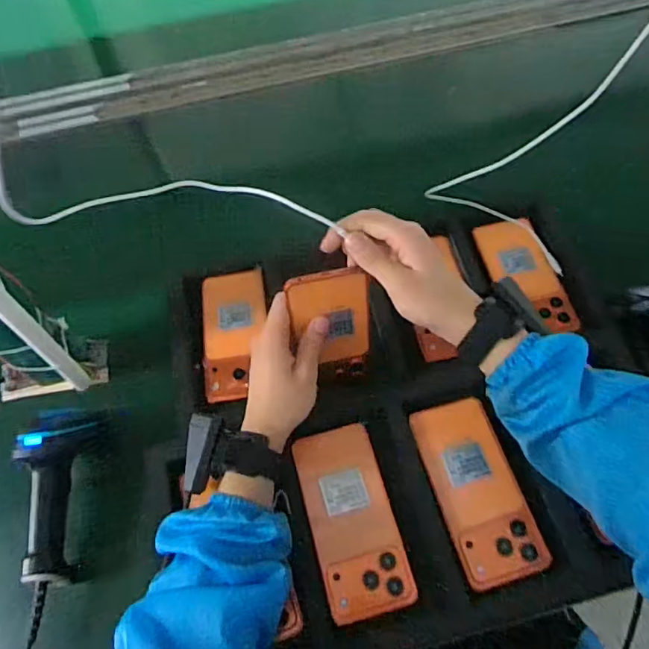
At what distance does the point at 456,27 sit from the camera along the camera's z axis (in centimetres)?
91.0

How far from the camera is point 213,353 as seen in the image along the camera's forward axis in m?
0.608

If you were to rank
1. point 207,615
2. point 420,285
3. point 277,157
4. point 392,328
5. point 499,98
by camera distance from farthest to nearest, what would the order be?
point 277,157 > point 499,98 > point 392,328 > point 420,285 > point 207,615

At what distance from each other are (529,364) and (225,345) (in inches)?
13.53

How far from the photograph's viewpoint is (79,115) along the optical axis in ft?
2.783

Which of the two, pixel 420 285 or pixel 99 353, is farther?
pixel 99 353

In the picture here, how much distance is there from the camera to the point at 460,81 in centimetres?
81.9

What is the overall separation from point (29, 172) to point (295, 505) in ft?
2.140

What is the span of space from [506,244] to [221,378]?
0.374 m

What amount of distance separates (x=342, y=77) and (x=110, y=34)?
2.374ft

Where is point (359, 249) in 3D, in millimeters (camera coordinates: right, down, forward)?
(30, -63, 446)

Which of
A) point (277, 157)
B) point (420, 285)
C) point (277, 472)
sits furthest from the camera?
point (277, 157)

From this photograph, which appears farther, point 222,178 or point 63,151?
point 222,178

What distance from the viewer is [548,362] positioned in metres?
0.391

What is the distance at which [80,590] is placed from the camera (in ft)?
1.685

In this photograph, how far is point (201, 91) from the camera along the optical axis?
876 millimetres

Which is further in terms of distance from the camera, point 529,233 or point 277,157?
point 277,157

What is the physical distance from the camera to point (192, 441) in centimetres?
48.0

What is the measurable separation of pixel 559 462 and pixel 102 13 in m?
1.331

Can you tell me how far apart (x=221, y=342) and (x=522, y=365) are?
344 millimetres

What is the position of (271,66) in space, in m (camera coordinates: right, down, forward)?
(-0.088, -0.430, 0.885)

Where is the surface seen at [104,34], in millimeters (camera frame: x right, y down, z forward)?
(-513, -677, 1242)

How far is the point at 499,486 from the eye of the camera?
0.488 meters
